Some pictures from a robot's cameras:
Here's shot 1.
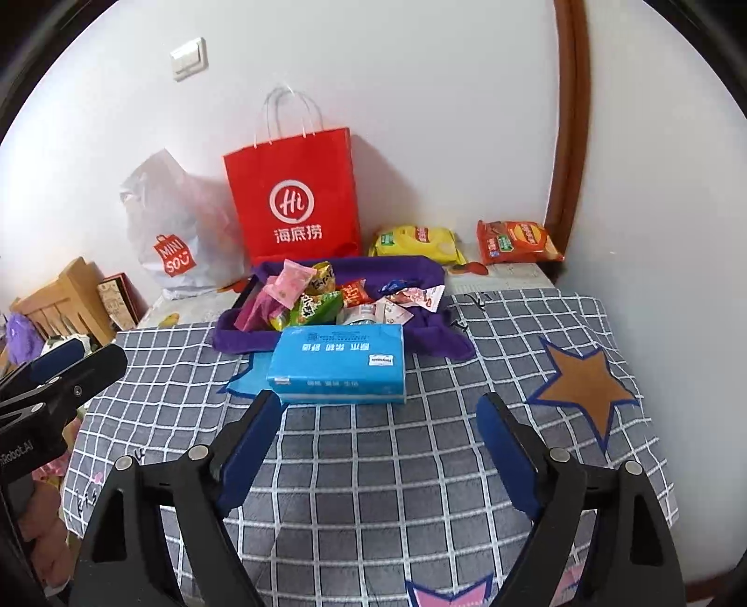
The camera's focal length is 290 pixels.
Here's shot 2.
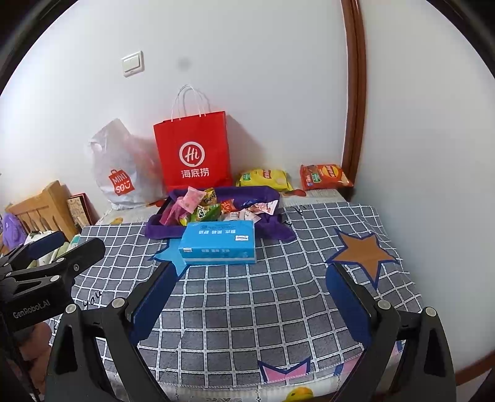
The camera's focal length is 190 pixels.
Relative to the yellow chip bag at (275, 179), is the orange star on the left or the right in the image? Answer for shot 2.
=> right
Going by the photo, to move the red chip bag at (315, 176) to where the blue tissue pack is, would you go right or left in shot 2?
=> left
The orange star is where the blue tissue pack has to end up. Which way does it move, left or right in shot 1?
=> right
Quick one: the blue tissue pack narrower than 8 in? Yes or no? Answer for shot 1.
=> yes
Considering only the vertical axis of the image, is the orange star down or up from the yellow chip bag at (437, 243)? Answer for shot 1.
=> down
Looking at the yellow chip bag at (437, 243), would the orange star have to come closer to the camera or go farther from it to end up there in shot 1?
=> farther
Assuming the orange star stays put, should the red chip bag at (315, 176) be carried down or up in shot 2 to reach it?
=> down
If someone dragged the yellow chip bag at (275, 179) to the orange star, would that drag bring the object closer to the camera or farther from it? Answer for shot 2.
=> closer
